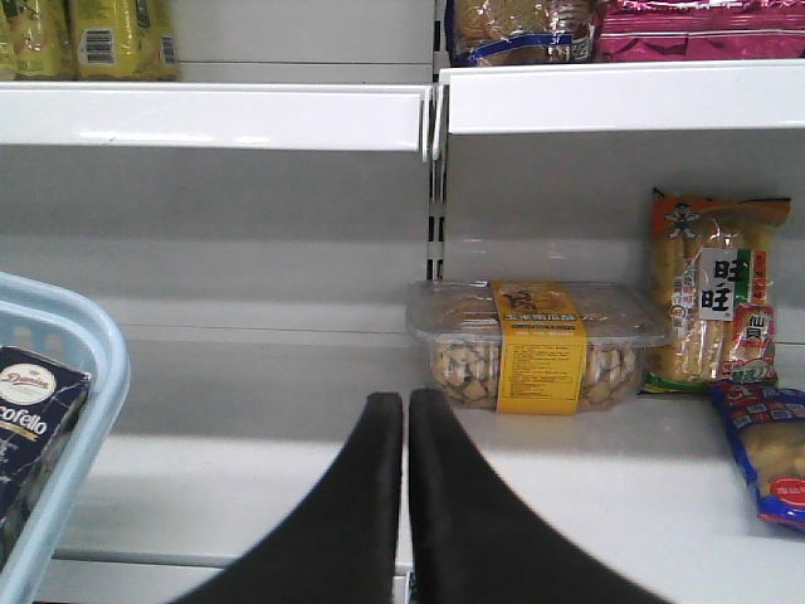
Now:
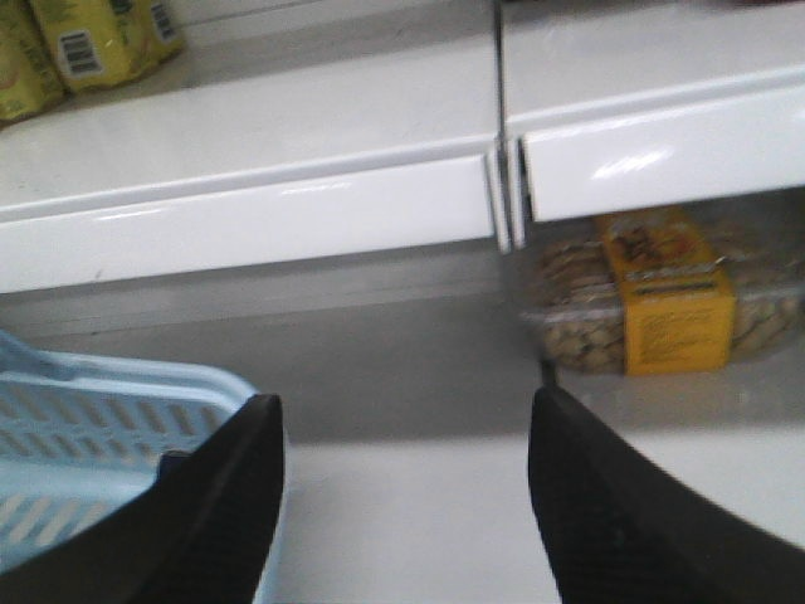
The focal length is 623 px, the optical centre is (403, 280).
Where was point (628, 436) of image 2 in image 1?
[493, 449]
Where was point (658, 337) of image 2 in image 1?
[527, 370]
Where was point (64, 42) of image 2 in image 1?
[89, 34]
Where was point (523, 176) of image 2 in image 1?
[444, 118]
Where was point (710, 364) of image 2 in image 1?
[566, 405]
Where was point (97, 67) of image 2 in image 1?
[110, 60]
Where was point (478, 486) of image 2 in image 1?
hidden
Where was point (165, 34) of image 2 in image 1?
[167, 60]
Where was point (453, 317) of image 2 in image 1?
[358, 358]
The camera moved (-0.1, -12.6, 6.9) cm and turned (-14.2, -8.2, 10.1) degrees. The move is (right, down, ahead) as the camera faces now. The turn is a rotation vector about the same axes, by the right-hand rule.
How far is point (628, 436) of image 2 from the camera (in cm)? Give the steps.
Same point in image 1: (493, 449)
Lens distortion: small
Corrected for the turn = (493, 449) rotated by (14.2, 8.2, -10.1) degrees = (597, 268)
Disparity in y = 268 - 436 = -168 px
Pixels from centre = 268 - 280 = -12 px
Depth = (focal length * move down - pixels from centre * move ahead) / disparity = (623 * (-12.6) - (-12) * 6.9) / (-168) = (-7849.8 - (-82.8)) / (-168) = -7767 / (-168) = 46.2 cm
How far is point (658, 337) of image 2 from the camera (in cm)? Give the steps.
Same point in image 1: (527, 370)
Lens distortion: small
Corrected for the turn = (527, 370) rotated by (14.2, 8.2, -10.1) degrees = (624, 183)
Disparity in y = 183 - 337 = -154 px
Pixels from centre = 183 - 280 = -97 px
Depth = (focal length * move down - pixels from centre * move ahead) / disparity = (623 * (-12.6) - (-97) * 6.9) / (-154) = (-7849.8 - (-669.3)) / (-154) = -7180.5 / (-154) = 46.6 cm
